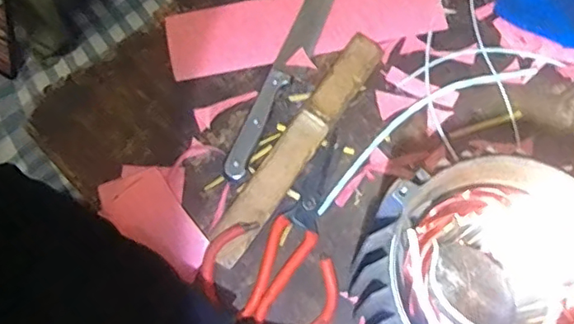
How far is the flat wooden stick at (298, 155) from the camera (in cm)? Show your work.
Edge pixels: (373, 40), (216, 259)
Actual size ≈ 24.1 cm
Size in pixels = sqrt((373 - 216)^2 + (259 - 40)^2) = 269 px
Focal length ≈ 560 px
Depth = focal length * actual size / size in pixels = 560 * 24.1 / 269 = 50.2 cm
